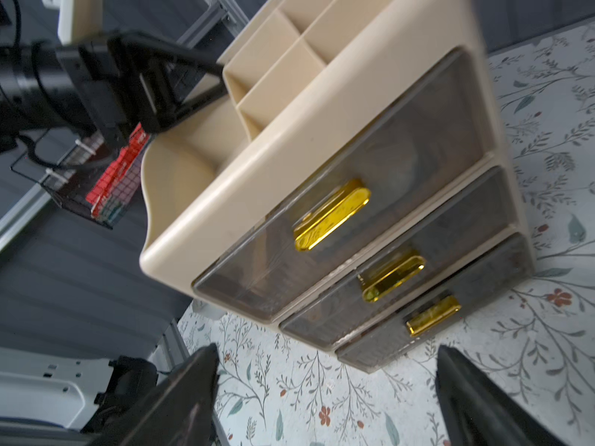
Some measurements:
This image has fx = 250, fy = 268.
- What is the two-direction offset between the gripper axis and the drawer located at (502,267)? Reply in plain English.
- Shift 14 centimeters right and 4 centimeters down.
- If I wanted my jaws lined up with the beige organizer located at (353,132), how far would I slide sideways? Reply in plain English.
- Around 1 centimeter right.
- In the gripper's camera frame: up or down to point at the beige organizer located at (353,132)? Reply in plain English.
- Camera frame says up.
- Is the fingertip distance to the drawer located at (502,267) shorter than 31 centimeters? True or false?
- True.
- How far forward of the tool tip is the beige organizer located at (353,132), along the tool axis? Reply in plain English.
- That'd be 6 centimeters.
